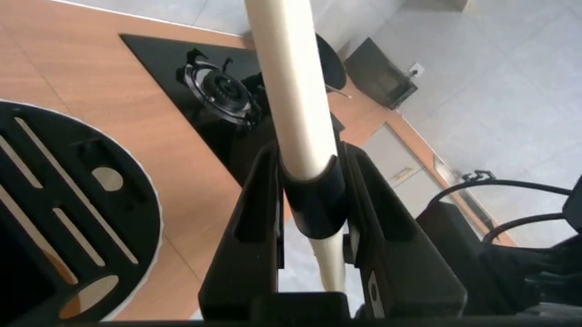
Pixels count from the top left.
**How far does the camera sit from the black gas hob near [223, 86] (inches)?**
Approx. 27 inches.

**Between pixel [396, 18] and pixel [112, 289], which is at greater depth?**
Pixel [396, 18].

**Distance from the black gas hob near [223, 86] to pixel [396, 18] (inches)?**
Approx. 60 inches.

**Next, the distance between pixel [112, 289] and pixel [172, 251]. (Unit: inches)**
Approx. 11 inches.

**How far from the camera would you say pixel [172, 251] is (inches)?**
Approx. 16 inches.

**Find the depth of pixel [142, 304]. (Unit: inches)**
Approx. 14 inches.

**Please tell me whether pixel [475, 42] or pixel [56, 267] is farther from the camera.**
Pixel [475, 42].

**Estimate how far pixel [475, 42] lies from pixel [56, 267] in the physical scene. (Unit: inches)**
Approx. 80 inches.

